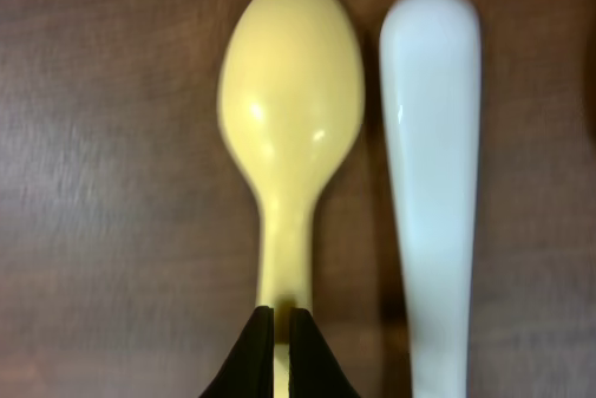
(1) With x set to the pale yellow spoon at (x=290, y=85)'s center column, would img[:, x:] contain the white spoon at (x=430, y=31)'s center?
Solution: Yes.
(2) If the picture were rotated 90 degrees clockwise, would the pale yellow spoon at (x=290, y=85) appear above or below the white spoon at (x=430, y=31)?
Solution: Above.
